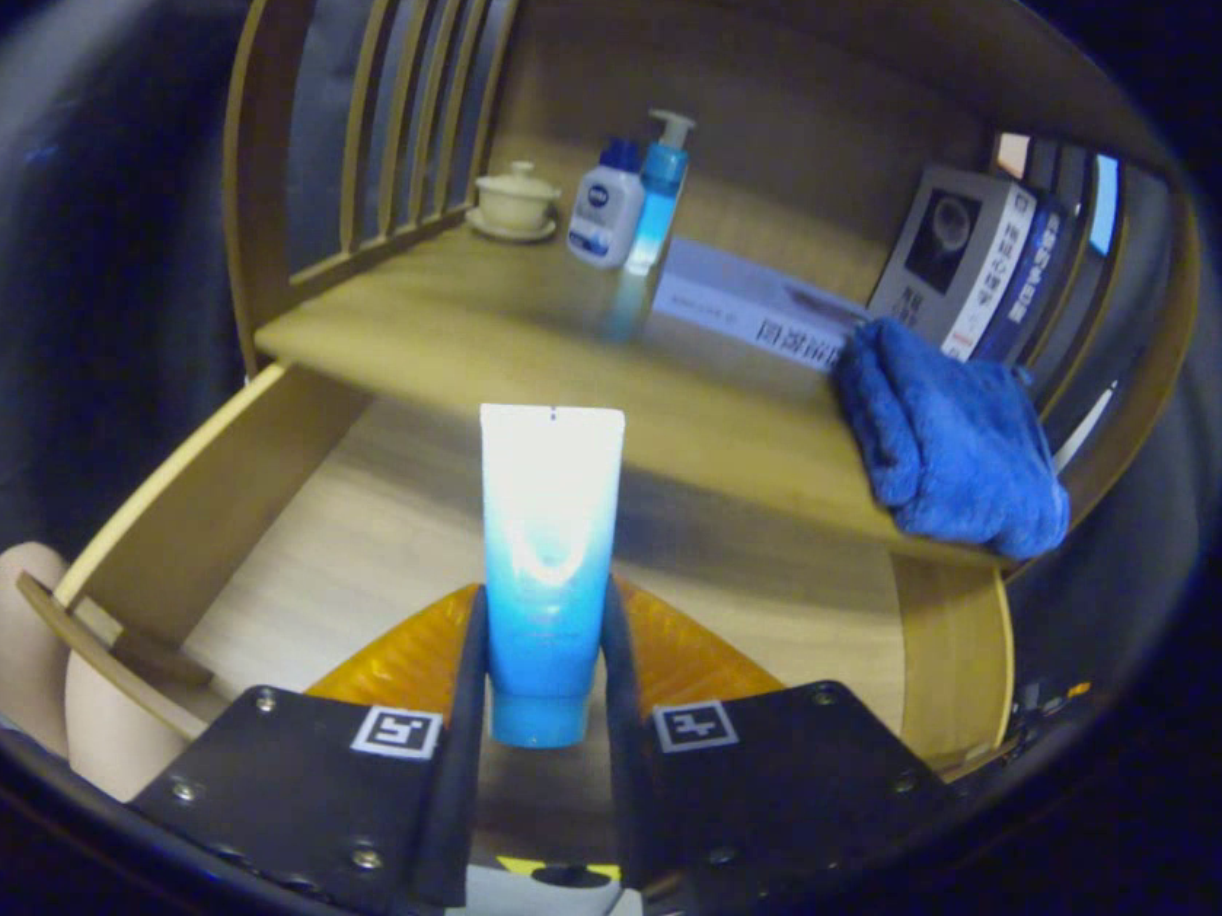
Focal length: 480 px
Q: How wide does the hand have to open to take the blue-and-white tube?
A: approximately 3.3 centimeters
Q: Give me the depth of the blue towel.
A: approximately 18.3 centimeters
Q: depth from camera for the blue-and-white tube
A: approximately 11.8 centimeters
